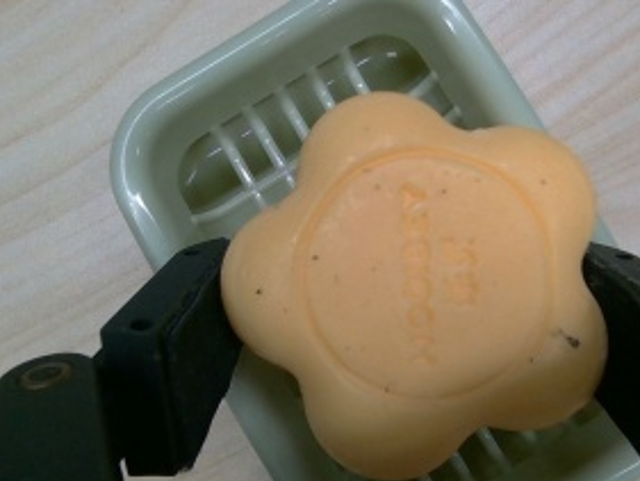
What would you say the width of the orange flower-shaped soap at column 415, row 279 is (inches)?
About 2.4 in
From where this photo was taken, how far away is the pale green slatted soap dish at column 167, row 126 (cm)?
About 10.8 cm
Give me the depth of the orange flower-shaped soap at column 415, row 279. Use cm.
About 7.4 cm
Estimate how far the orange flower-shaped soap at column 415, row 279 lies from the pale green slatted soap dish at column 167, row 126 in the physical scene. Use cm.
About 7.0 cm
